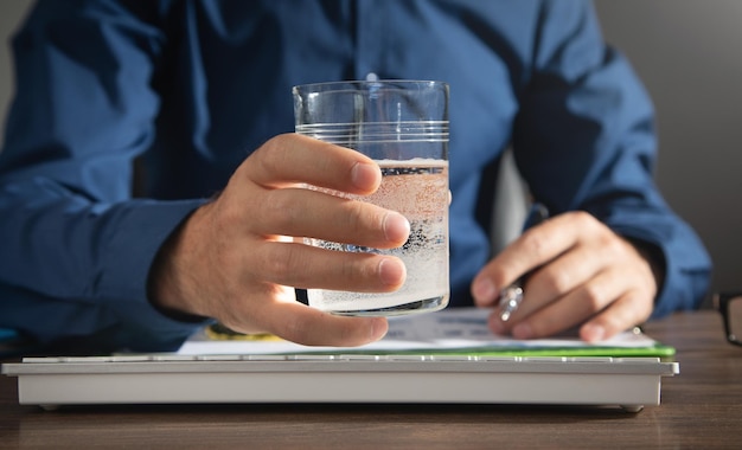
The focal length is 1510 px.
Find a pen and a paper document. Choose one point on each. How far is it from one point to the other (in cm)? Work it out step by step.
Pen: at (517, 287), depth ≈ 102.9 cm
Paper document: at (445, 340), depth ≈ 87.0 cm
Offset across the image ≈ 6.2 cm
Depth offset = 102.9 - 87.0 = 15.9 cm
Distance = √(offset across the image² + depth offset²) = √(6.2² + 15.9²) = 17.1 cm
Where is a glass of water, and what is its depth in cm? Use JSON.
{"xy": [404, 180], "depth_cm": 72.5}
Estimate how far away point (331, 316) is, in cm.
78.0
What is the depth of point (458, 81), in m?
1.353
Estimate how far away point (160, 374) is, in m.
0.772
